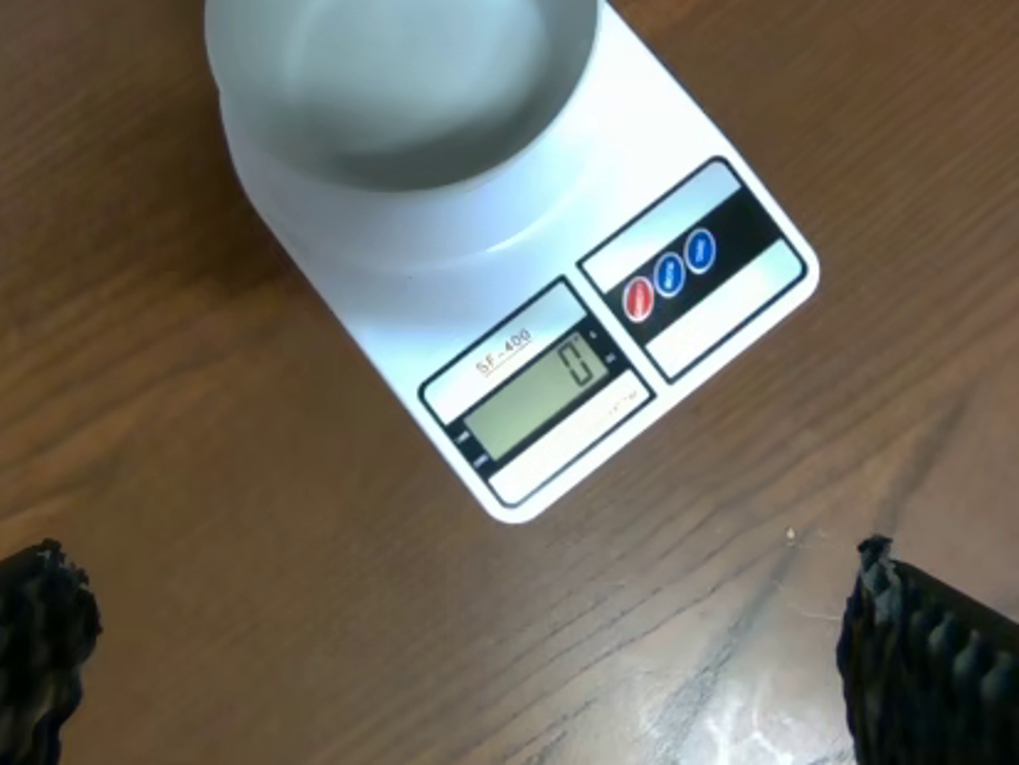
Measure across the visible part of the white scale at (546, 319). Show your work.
Real span ~ 15.0 cm
Edges: (351, 334), (675, 84)
Span in pixels = sqrt((675 - 351)**2 + (334 - 84)**2) = 409 px
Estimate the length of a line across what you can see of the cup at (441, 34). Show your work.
Real span ~ 11.7 cm
Edges: (206, 34), (595, 34)
Span in pixels = 595 - 206 = 389 px
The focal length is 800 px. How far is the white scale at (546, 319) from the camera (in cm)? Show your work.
Distance from the camera = focal length * real span / span in pixels = 800 * 15.0 / 409 = 29.3 cm
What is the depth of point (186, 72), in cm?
32.8
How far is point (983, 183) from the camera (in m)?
0.307
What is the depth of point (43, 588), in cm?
8.9
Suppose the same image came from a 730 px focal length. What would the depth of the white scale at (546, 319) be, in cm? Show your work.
Distance from the camera = focal length * real span / span in pixels = 730 * 15.0 / 409 = 26.8 cm
